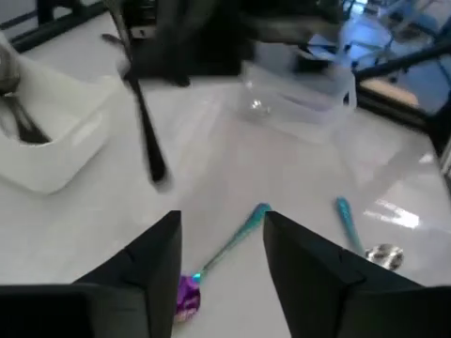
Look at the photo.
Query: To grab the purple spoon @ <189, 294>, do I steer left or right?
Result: left
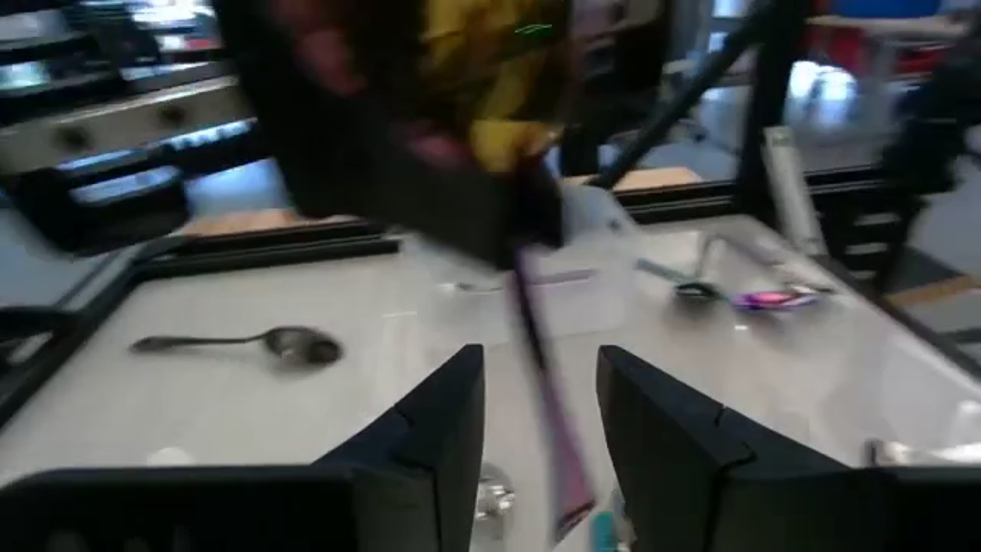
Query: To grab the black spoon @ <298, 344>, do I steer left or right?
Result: left
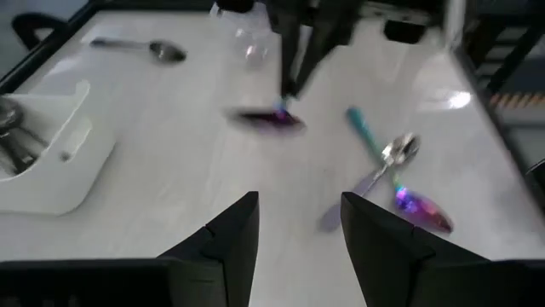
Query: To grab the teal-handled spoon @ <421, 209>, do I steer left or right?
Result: right
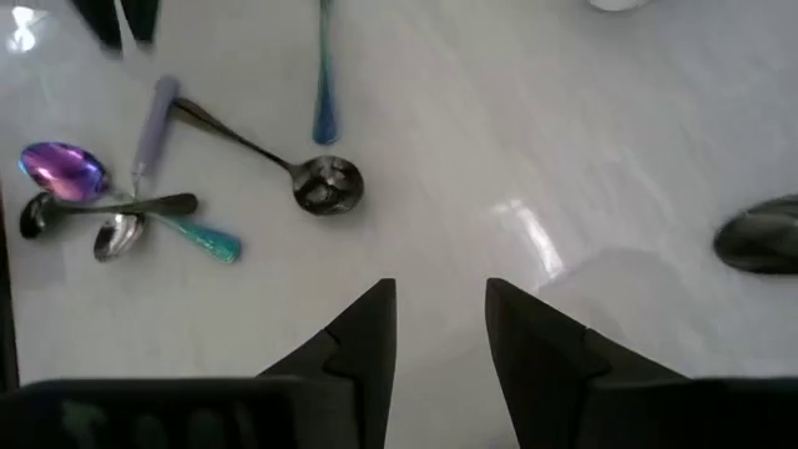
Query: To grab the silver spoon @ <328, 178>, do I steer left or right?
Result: left
